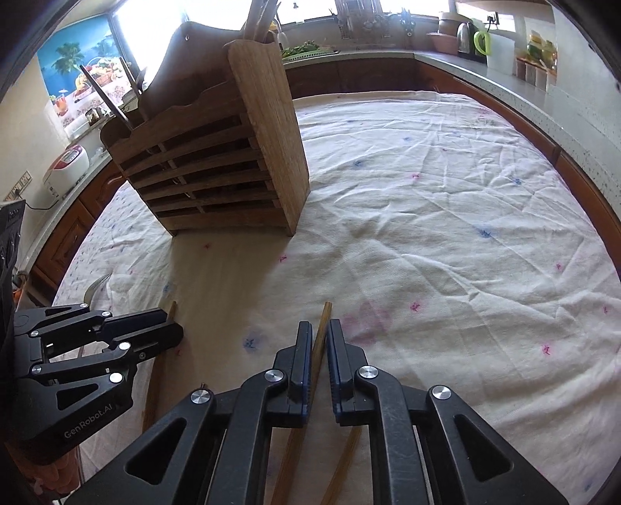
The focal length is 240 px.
Point (212, 138) vs the white cloth at pixel (446, 233), which is nearer the lens? point (212, 138)
what depth is point (351, 358) at
I need it in centimetres. 9.0
Depth estimate for point (274, 405), please. I need it in centimetres. 6.6
